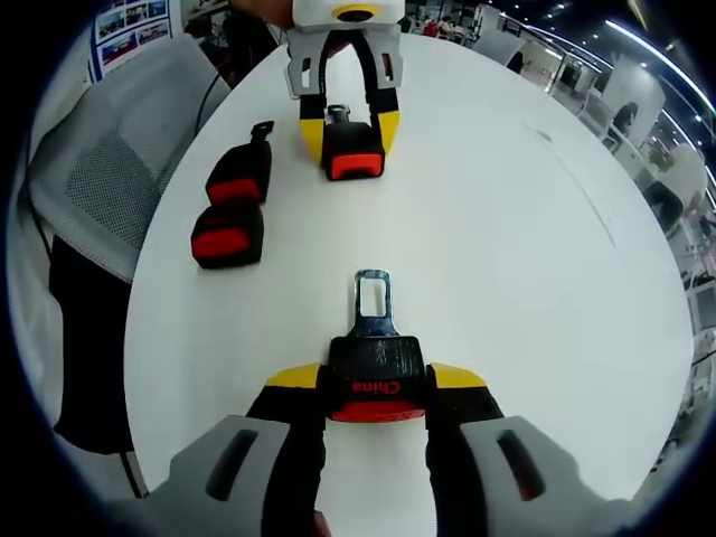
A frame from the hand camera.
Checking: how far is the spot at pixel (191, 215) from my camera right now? 17.5 cm
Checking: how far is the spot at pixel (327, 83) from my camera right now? 31.9 cm
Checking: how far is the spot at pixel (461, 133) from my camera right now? 25.9 cm
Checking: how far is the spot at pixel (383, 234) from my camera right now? 17.7 cm
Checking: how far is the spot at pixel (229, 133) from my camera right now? 24.2 cm
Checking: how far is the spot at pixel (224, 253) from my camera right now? 13.9 cm
